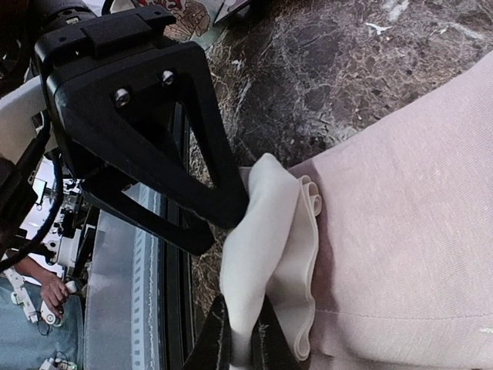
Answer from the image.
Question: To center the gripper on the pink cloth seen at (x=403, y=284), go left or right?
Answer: Right

